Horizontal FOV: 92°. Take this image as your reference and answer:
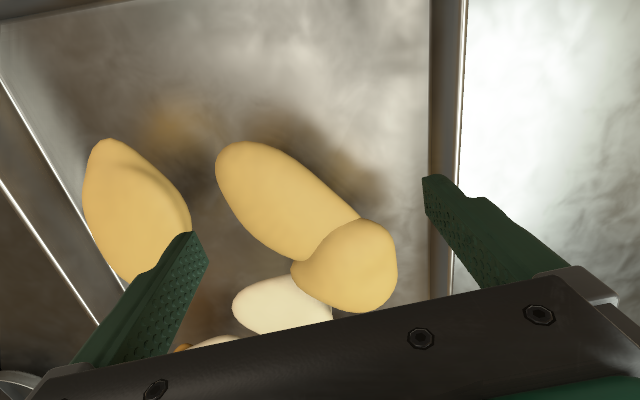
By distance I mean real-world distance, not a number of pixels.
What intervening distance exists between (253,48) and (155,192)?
0.751 feet

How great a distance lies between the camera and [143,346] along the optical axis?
3.95 inches

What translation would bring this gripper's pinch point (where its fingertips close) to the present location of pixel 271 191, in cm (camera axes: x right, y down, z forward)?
(-5.4, -2.1, 22.2)

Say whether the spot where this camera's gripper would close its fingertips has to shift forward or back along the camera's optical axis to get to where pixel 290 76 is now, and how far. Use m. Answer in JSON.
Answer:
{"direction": "forward", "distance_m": 0.286}

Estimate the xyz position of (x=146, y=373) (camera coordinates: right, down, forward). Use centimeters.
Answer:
(-3.5, 3.5, 6.3)

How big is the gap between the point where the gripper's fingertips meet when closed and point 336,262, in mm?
273

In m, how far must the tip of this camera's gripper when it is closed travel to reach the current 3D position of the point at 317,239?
0.263

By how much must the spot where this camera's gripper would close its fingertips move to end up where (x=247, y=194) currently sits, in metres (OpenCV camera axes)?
(-0.083, -0.017, 0.223)

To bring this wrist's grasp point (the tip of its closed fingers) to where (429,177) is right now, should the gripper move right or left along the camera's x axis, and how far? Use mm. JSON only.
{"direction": "right", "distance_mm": 55}

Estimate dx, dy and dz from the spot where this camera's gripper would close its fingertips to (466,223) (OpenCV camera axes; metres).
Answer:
(0.054, -0.003, -0.048)

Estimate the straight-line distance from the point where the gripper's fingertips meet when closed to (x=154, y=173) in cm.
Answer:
30.7

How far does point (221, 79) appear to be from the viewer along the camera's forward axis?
0.437 meters

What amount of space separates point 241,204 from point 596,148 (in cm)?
57.1

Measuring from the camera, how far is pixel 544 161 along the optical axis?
1.693 feet

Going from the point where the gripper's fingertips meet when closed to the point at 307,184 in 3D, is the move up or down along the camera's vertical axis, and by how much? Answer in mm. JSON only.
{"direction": "up", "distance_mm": 30}

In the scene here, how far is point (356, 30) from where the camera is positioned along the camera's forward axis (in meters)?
0.414

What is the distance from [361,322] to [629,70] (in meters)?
0.631

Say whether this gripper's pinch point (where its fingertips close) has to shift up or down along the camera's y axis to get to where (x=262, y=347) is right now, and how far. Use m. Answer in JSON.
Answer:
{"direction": "down", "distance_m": 0.019}

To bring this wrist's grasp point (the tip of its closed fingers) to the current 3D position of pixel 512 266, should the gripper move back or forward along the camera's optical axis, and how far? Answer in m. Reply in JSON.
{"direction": "back", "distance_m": 0.069}

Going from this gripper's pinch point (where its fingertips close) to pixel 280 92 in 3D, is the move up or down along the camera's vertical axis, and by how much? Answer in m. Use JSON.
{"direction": "up", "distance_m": 0.165}
